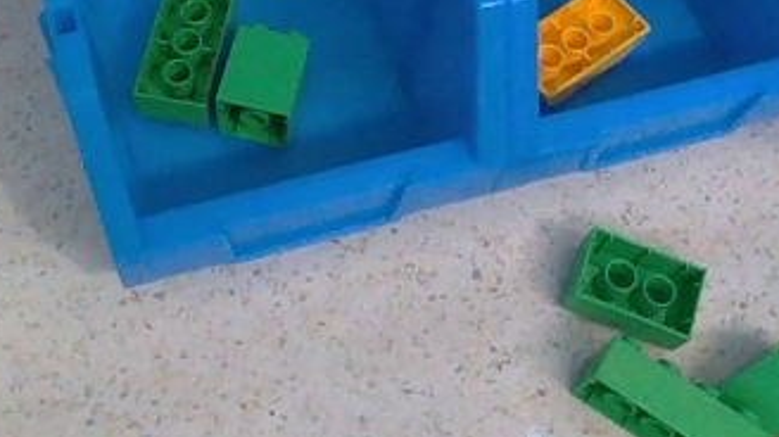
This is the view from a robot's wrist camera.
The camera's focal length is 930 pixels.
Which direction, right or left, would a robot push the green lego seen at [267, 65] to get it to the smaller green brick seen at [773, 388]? Right.
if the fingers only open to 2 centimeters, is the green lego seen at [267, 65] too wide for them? Yes.
